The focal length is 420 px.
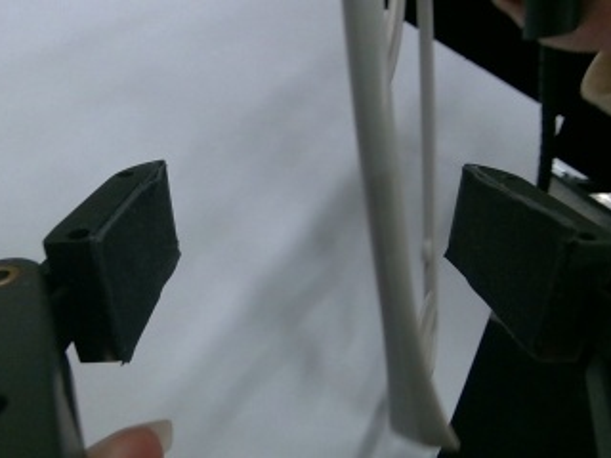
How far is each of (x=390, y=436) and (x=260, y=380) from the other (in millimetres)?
79

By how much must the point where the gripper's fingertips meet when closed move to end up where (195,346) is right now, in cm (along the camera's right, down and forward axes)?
(-6.1, 6.9, 11.6)

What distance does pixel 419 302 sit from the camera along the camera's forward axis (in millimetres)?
288

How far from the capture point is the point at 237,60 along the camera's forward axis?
0.365 m

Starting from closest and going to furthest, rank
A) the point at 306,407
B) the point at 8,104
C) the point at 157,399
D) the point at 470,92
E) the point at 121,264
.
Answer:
the point at 121,264
the point at 157,399
the point at 306,407
the point at 8,104
the point at 470,92

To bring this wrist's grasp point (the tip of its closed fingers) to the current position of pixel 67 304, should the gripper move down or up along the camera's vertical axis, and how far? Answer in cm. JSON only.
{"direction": "down", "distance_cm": 1.9}

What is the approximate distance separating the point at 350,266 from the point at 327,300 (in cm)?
3.3

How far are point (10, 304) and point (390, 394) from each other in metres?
0.222

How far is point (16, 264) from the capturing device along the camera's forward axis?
0.074 m

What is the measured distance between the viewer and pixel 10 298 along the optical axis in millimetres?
65

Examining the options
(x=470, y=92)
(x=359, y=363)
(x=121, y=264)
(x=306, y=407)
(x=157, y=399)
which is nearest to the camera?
(x=121, y=264)

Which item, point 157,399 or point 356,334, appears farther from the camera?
point 356,334

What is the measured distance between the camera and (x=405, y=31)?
0.482m

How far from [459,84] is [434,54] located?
0.171 feet

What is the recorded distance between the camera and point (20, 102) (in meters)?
0.272

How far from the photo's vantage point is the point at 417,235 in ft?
1.044

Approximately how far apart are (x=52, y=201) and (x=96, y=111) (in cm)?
8.1

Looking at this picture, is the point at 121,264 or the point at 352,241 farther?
the point at 352,241

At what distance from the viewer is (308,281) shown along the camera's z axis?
26.8 cm

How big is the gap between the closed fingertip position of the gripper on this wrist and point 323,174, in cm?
21.9

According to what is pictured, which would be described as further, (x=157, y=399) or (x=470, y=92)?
(x=470, y=92)

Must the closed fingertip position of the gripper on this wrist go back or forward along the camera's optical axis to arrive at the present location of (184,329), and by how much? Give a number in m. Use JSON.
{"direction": "forward", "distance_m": 0.119}

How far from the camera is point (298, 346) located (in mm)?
242

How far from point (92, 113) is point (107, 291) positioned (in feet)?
0.839

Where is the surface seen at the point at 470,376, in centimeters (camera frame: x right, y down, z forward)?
(10.6, 9.5, 26.8)

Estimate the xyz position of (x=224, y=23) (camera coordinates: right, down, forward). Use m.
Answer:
(-0.077, -0.194, 0.389)

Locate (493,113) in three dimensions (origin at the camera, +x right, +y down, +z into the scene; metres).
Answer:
(0.199, -0.122, 0.445)
